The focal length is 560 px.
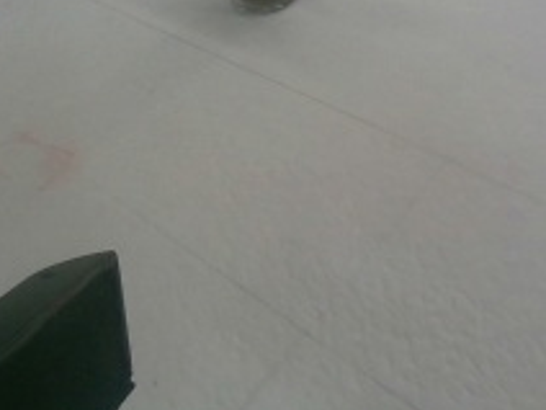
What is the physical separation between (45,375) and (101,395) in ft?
0.04

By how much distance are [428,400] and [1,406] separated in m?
0.14

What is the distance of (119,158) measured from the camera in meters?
0.27

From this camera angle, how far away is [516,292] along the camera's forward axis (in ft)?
0.60

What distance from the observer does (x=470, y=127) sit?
0.759 ft

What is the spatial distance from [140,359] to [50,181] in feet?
0.36

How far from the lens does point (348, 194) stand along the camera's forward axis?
0.23m

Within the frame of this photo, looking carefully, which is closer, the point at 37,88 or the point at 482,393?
the point at 482,393

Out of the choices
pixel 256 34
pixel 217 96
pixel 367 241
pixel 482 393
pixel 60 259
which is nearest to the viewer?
pixel 482 393

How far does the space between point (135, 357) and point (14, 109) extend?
17.1 centimetres

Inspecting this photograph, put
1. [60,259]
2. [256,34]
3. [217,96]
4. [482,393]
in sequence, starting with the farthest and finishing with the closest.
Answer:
1. [256,34]
2. [217,96]
3. [60,259]
4. [482,393]

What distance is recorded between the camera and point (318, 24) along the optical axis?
0.30 metres

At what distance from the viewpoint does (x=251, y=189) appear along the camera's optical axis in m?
0.24

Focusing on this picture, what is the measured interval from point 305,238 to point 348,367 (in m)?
0.06

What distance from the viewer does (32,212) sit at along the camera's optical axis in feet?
0.88

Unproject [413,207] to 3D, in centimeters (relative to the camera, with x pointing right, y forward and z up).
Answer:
(5.5, 21.5, -0.1)

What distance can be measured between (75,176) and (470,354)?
19.3 centimetres

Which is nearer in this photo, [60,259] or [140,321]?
[140,321]

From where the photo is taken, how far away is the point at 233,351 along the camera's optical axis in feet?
0.66

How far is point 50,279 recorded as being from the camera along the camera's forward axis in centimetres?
8.3

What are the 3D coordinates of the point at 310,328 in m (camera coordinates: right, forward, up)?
(0.014, 0.197, -0.044)

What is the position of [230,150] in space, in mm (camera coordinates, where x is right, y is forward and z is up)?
(-18, 259, 24)

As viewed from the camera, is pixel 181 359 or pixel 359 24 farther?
pixel 359 24
